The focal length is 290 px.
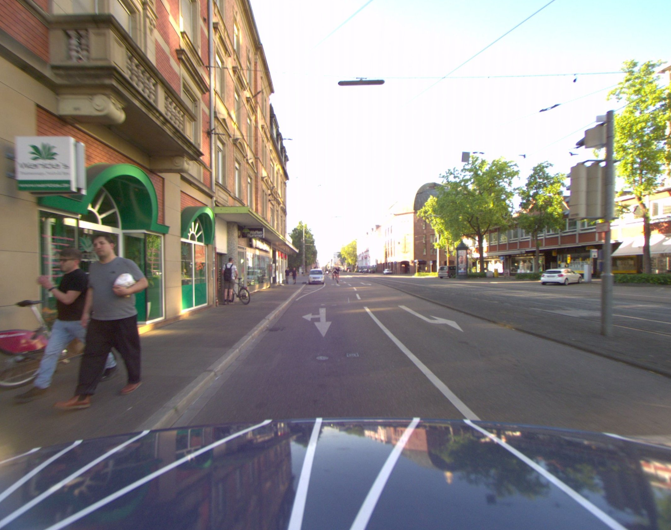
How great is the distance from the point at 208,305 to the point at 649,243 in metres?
32.2

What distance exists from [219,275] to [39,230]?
8267mm

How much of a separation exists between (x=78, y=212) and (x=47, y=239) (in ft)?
2.03

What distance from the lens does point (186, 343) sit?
6.13m

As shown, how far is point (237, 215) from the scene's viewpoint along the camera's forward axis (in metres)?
11.0

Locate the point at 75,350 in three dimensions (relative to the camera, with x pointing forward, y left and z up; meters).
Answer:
(2.93, 2.84, -0.93)

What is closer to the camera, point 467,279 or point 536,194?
point 536,194

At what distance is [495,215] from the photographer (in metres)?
38.0

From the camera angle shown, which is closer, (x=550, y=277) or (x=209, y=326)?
(x=209, y=326)

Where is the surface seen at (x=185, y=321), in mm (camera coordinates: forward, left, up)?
(8528, 4651, -1732)

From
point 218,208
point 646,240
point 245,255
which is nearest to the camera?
point 218,208

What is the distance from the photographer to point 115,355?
121 inches

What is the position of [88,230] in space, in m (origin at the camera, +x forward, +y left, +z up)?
(5.63, 5.10, 0.70)

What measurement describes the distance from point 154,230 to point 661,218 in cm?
3819

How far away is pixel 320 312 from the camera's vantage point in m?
11.3

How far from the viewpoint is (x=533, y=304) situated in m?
12.6

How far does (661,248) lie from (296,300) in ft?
103

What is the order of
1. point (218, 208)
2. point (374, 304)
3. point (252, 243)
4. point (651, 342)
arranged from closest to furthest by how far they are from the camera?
point (651, 342) → point (218, 208) → point (374, 304) → point (252, 243)

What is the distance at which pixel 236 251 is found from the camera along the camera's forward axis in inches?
513

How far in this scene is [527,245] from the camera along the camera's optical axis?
41783 millimetres

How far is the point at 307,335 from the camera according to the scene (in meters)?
7.33

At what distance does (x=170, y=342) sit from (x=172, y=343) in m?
0.10

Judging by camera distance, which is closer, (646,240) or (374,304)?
(374,304)
